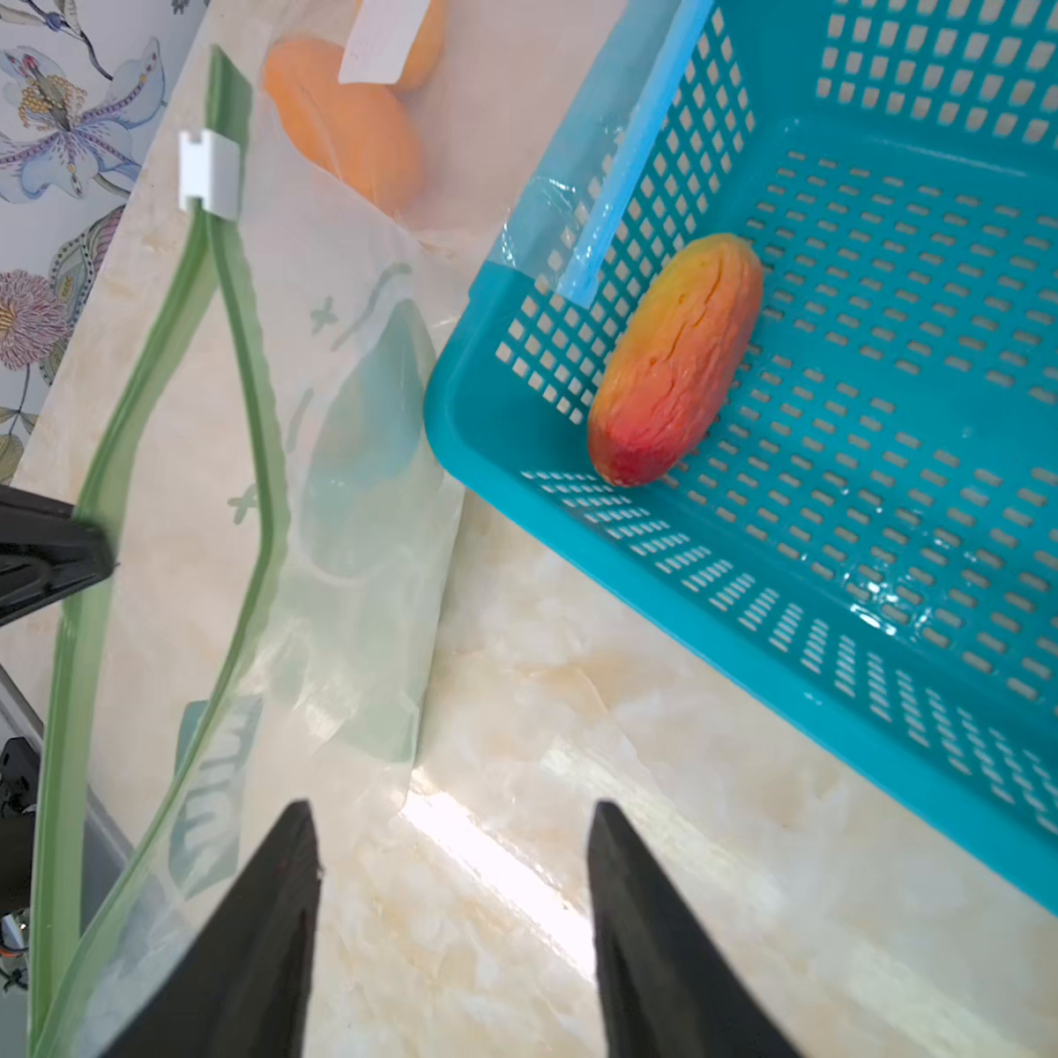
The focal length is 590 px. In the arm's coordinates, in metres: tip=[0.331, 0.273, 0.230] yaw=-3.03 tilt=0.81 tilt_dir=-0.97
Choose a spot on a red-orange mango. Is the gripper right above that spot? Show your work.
Red-orange mango: pixel (676, 356)
Going straight down, the gripper lands at: (663, 723)
Gap right in the image ≈ 0.023 m
Gap up in the image ≈ 0.145 m
Image right, in the arm's axes = (cos(yaw), sin(yaw)) = (cos(-3.03), sin(-3.03)) = (-0.994, -0.111)
Image up, in the arm's axes = (-sin(yaw), cos(yaw)) = (0.111, -0.994)
Move = gap right × image right + gap up × image up = 0.023 × (-0.994, -0.111) + 0.145 × (0.111, -0.994) = (-0.007, -0.147) m
Target = tip + move = (0.331, 0.273) + (-0.007, -0.147) = (0.324, 0.126) m
Length of the move = √((-0.007)² + (-0.147)²) = 0.147 m
Lined up (within 0.02 m)? 0.147 ≥ 0.02, so no
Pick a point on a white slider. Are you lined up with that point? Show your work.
White slider: pixel (208, 172)
Going straight down, the gripper lands at: (663, 723)
Gap right in the image ≈ -0.056 m
Gap up in the image ≈ 0.125 m
Image right, in the arm's axes = (cos(yaw), sin(yaw)) = (cos(-3.03), sin(-3.03)) = (-0.994, -0.111)
Image up, in the arm's axes = (-sin(yaw), cos(yaw)) = (0.111, -0.994)
Move = gap right × image right + gap up × image up = -0.056 × (-0.994, -0.111) + 0.125 × (0.111, -0.994) = (0.070, -0.118) m
Target = tip + move = (0.331, 0.273) + (0.070, -0.118) = (0.401, 0.155) m
Length of the move = √(0.070² + (-0.118)²) = 0.137 m
Lined up (within 0.02 m)? 0.137 ≥ 0.02, so no
